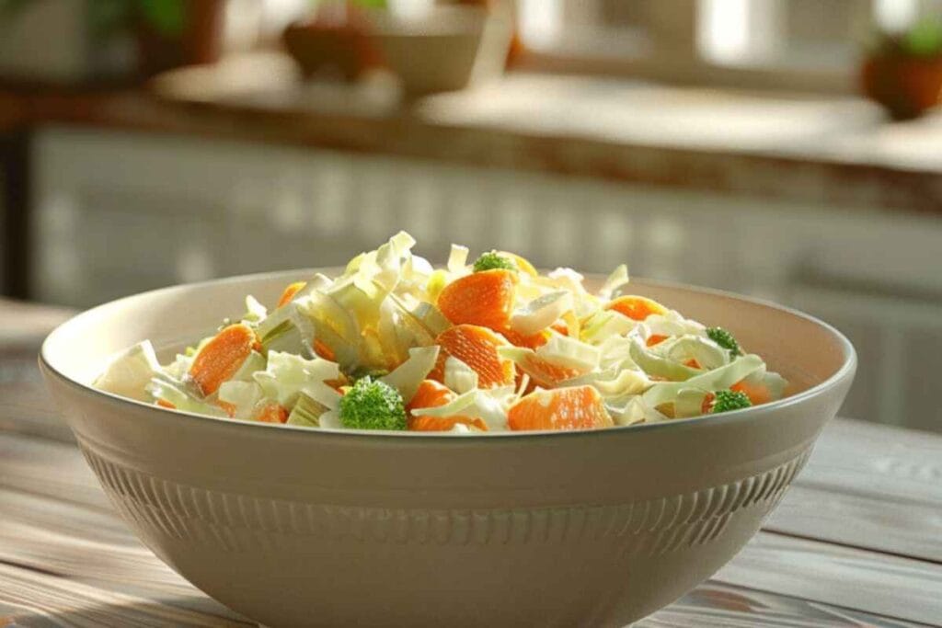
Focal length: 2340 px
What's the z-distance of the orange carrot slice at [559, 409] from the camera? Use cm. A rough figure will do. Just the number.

70

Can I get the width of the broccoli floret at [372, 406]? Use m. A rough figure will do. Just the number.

0.02

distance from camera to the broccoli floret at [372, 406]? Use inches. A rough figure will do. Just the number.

28

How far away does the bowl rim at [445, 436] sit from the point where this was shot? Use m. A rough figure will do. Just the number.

0.66

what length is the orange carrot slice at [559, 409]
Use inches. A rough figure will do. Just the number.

1

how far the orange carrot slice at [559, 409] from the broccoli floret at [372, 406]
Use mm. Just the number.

57

